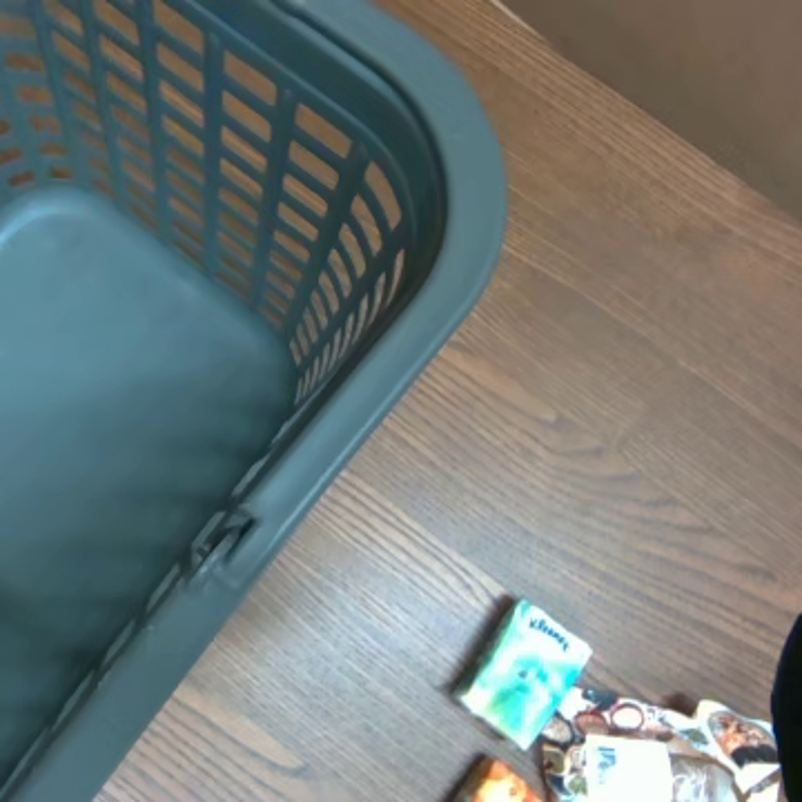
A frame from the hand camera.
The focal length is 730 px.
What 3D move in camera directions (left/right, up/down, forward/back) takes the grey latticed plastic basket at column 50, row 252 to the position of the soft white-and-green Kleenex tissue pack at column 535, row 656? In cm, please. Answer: 30.8 right, 25.4 down, 1.7 back
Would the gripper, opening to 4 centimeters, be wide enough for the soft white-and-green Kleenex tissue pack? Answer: No
